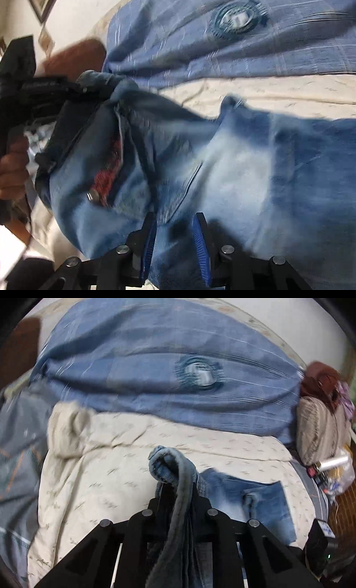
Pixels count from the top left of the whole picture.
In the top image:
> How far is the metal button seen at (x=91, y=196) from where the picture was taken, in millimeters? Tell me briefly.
Estimated at 136mm.
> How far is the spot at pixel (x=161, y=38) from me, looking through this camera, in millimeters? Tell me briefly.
Estimated at 470mm.
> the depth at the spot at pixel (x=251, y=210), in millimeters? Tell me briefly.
That's 118mm.
